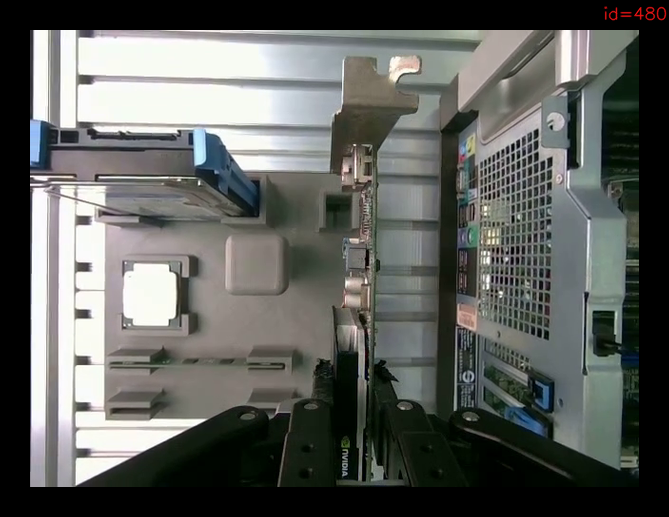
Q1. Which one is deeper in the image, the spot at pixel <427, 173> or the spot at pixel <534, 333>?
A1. the spot at pixel <427, 173>

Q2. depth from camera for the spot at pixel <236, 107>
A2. about 32.1 cm

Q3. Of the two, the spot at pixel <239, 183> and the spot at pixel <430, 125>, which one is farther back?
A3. the spot at pixel <430, 125>

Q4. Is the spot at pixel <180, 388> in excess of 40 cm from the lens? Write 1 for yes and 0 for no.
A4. 0

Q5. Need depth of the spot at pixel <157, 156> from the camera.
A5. about 16.6 cm

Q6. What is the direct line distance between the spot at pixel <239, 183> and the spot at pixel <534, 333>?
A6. about 18.9 cm

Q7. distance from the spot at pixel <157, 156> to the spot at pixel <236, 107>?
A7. about 17.8 cm

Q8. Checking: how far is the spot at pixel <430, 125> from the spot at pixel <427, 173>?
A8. about 4.2 cm

